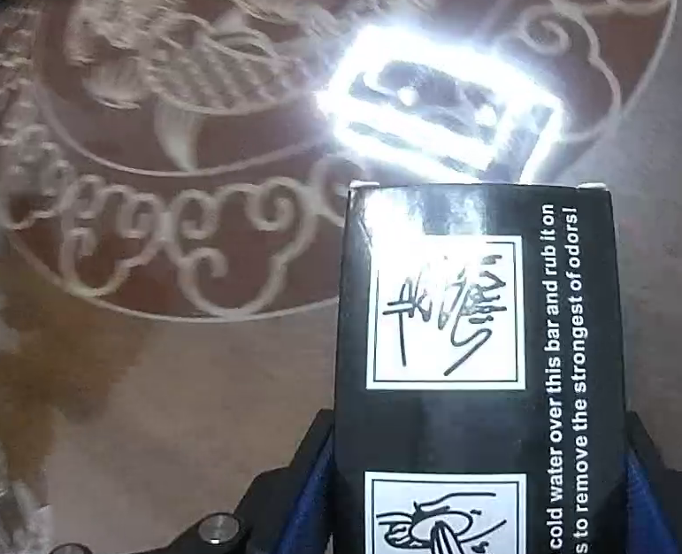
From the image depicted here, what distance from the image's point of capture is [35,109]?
0.821ft

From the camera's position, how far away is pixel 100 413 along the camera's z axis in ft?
0.660

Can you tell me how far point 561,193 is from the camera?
0.342 feet

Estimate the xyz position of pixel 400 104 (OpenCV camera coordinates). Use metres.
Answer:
(0.019, -0.059, 0.181)

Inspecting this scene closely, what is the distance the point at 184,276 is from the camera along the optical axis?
19.6 cm

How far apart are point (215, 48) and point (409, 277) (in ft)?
0.525

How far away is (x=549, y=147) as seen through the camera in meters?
0.162

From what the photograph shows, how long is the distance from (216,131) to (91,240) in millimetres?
72

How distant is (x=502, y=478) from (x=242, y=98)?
16.9 centimetres

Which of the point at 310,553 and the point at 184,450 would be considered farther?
the point at 184,450

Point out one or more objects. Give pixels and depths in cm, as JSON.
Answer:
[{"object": "black box", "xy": [478, 419], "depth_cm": 9.4}]

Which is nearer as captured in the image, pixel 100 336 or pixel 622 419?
pixel 622 419

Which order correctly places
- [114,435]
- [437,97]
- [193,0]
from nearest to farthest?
[437,97] < [114,435] < [193,0]

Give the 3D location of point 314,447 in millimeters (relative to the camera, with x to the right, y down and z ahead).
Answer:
(-6, 32, 100)

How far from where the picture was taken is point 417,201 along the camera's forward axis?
111 millimetres

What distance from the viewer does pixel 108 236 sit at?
213 mm

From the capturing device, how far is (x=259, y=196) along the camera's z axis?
0.629 feet

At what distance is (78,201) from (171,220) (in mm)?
59
